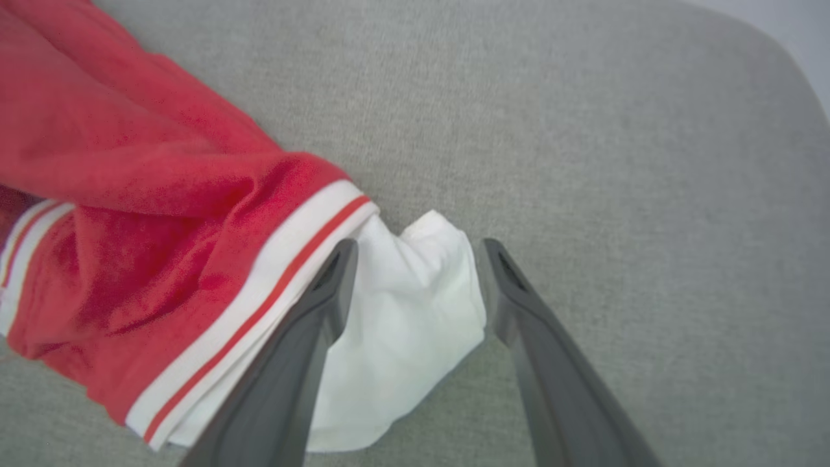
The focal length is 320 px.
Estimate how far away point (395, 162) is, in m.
0.16
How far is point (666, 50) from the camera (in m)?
0.20
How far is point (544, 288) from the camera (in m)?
0.14
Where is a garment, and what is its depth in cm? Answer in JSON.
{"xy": [165, 251], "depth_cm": 11.8}
